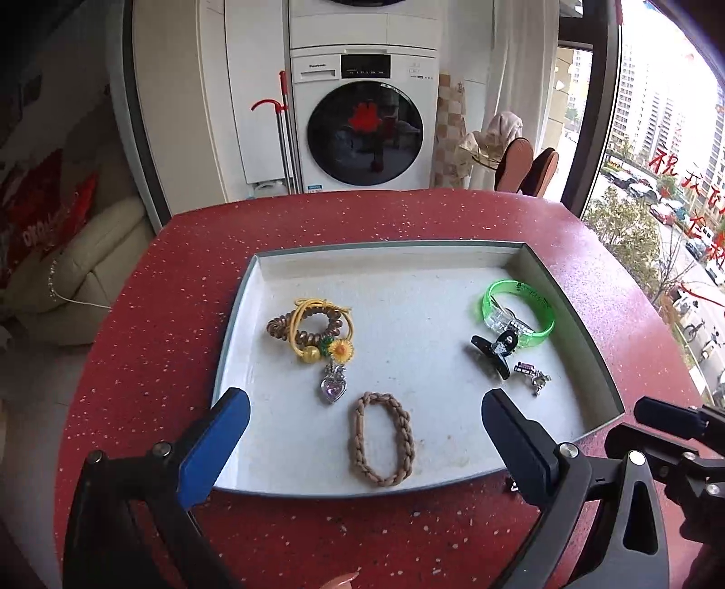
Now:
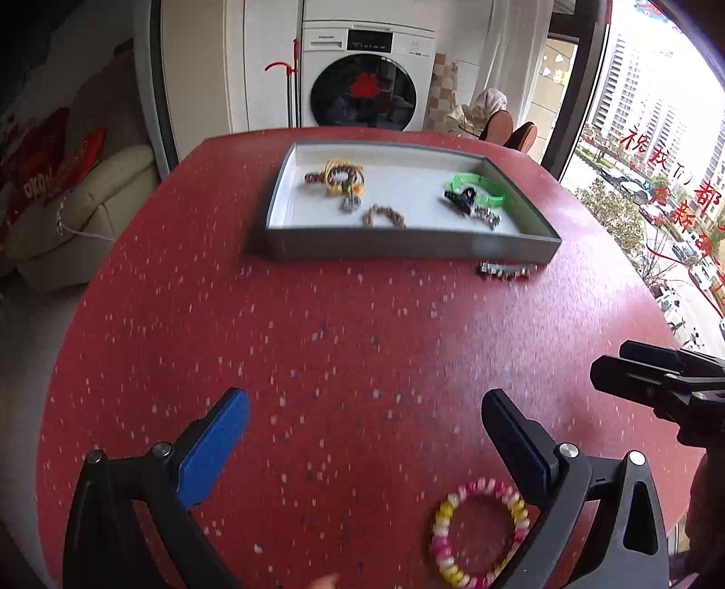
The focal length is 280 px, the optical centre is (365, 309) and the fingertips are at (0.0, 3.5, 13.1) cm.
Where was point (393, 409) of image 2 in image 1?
out of view
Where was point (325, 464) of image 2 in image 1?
out of view
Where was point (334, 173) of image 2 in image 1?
[309, 318]
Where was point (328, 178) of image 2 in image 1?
[297, 336]
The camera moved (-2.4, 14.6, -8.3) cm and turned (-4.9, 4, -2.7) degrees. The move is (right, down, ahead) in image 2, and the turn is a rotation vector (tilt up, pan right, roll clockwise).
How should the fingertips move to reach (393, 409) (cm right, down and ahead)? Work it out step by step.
Match in image 1: out of view, so can't triangulate
Depth by eye ≈ 16.1 cm
Right of the camera ≈ 1.7 cm
Down from the camera ≈ 6.0 cm
From the fingertips = (right, down, depth) - fingertips = (1.7, 6.0, 16.1) - (0.0, 3.5, 13.1) = (1.7, 2.5, 3.0) cm
Would closing now pinch that exact spot? no
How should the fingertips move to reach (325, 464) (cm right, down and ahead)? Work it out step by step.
Match in image 1: out of view, so can't triangulate
Depth by eye ≈ 13.8 cm
Right of the camera ≈ -2.3 cm
Down from the camera ≈ 8.6 cm
From the fingertips = (right, down, depth) - fingertips = (-2.3, 8.6, 13.8) - (0.0, 3.5, 13.1) = (-2.3, 5.1, 0.7) cm
Would closing now pinch that exact spot? no
